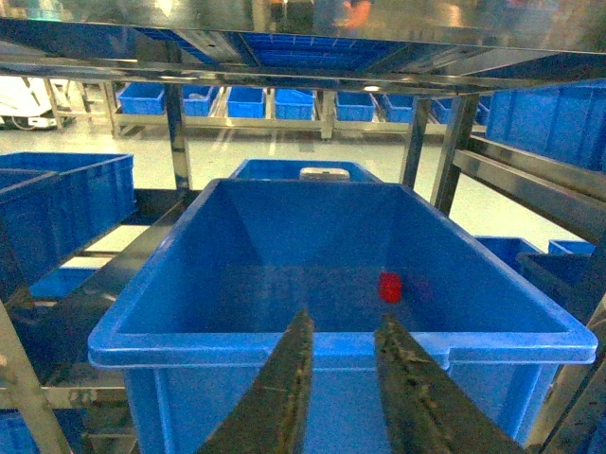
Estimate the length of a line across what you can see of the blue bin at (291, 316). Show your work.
Real span ≈ 35.8 cm
Edge pixels: (103, 317), (569, 315)
Span in the image = √((569 - 103)² + (317 - 315)²) = 466 px
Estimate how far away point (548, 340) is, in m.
0.267
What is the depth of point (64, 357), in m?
0.495
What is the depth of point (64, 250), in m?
0.757
